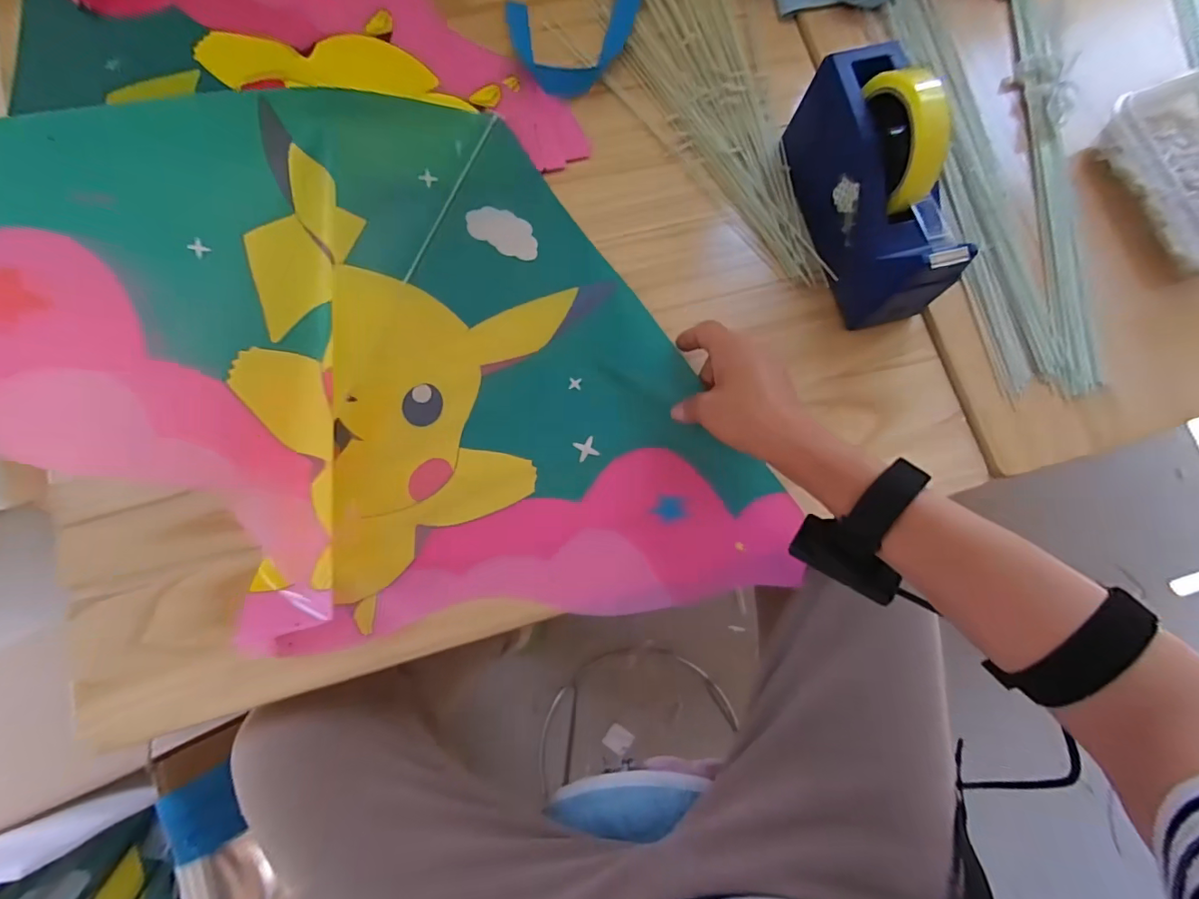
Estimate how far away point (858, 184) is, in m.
0.379
